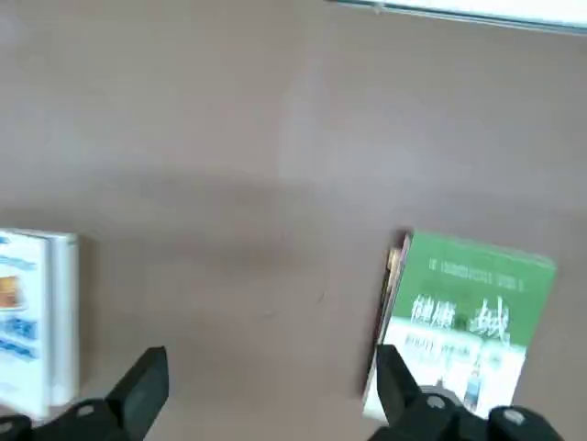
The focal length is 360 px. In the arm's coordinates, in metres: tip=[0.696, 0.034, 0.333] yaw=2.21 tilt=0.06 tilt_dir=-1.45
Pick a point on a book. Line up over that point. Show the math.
Book: pixel (465, 303)
Spot straight below the gripper: (302, 242)
Error right in the picture ≈ 0.199 m
Error up in the picture ≈ -0.069 m
Picture right, in the arm's axes = (cos(yaw), sin(yaw)) = (cos(2.21), sin(2.21)) = (-0.597, 0.803)
Picture up, in the arm's axes = (-sin(yaw), cos(yaw)) = (-0.803, -0.597)
Move = error right × picture right + error up × picture up = 0.199 × (-0.597, 0.803) + (-0.069) × (-0.803, -0.597) = (-0.063, 0.201) m
Goal = tip + move = (0.696, 0.034) + (-0.063, 0.201) = (0.633, 0.235) m
Length of the move = √((-0.063)² + 0.201²) = 0.211 m
Already lined up (within 0.02 m)? 0.211 ≥ 0.02, so no
